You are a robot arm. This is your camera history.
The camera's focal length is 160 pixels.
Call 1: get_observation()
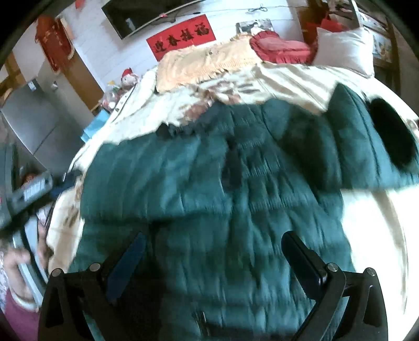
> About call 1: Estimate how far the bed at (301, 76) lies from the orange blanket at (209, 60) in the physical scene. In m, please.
Close to 0.591m.
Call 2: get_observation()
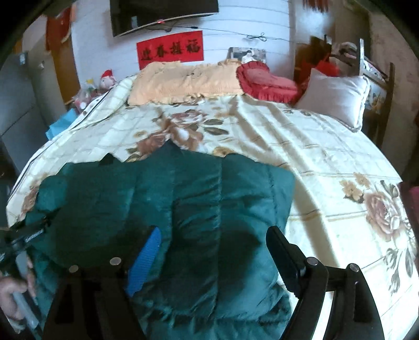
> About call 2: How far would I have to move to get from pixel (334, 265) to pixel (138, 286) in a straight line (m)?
Around 0.206m.
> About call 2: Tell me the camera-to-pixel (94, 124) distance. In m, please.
That's 0.569m.
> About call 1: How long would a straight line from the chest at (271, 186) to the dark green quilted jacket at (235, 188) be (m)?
roughly 0.044m
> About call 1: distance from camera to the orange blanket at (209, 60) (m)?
Close to 0.719m.
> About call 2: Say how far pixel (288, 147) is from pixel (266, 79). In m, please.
It comes to 0.642m.
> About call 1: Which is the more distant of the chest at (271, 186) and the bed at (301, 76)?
The more distant is the bed.
